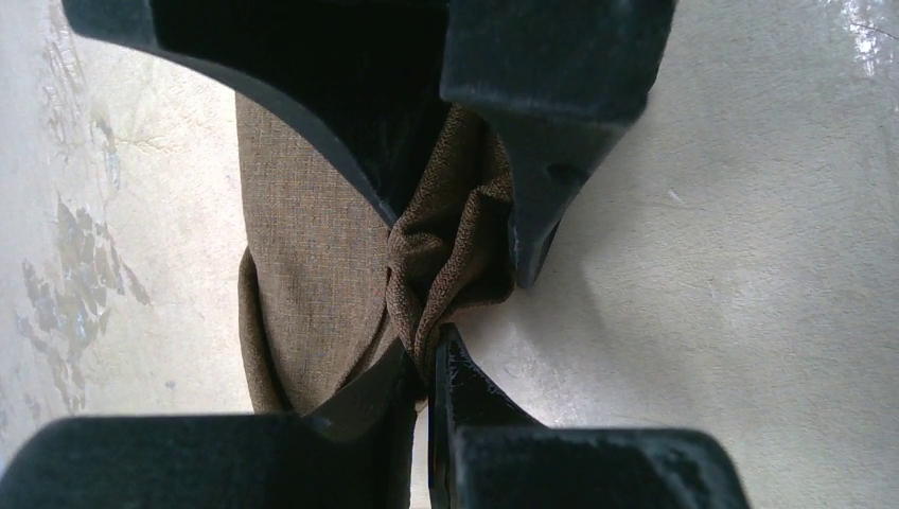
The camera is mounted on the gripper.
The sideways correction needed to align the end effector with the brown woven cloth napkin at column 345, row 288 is 4 cm to the left.
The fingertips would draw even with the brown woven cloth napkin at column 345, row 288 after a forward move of 4 cm.
